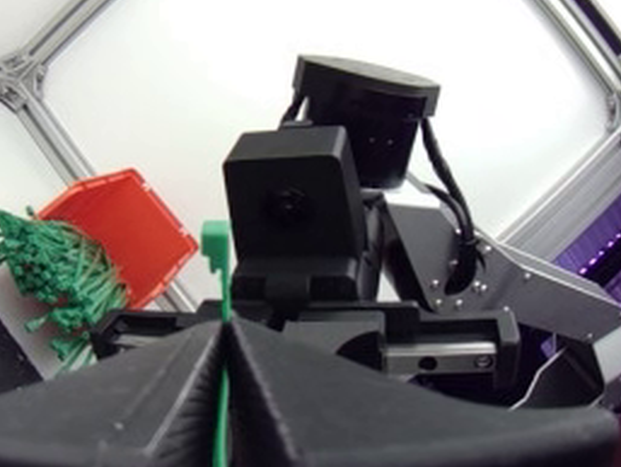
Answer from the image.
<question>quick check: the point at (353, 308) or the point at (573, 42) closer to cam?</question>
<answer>The point at (353, 308).</answer>
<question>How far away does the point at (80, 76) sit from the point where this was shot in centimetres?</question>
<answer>80.7 centimeters.</answer>
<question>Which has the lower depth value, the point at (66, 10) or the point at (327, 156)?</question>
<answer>The point at (327, 156).</answer>
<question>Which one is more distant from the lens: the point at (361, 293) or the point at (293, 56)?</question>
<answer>The point at (293, 56).</answer>
